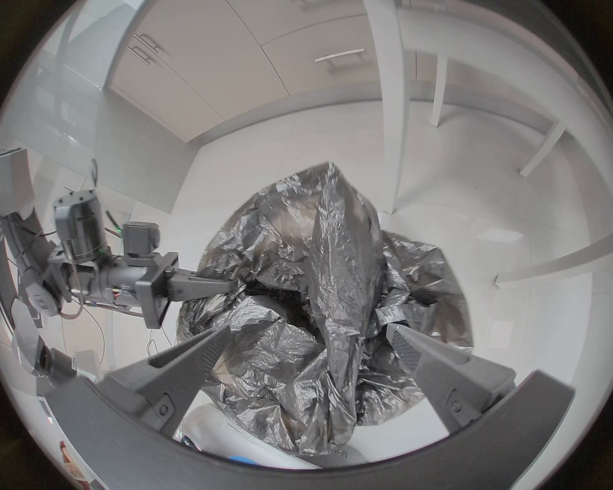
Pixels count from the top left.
What distance is point (395, 185) from the camera at (millimetres)?
=> 267mm
Can you tell how far point (190, 301) is from the camera (millimetres)?
=> 165mm
From the camera's viewpoint, is point (218, 205) closer in than point (326, 128)?
=> nope
Compare the depth of point (193, 223) and point (261, 328). Which is farther?
=> point (193, 223)
what's the real distance point (200, 178) to point (261, 328)
I need it in millimetres.
=> 954mm
What is the depth value of point (200, 178) (millimetres)?
=> 794mm
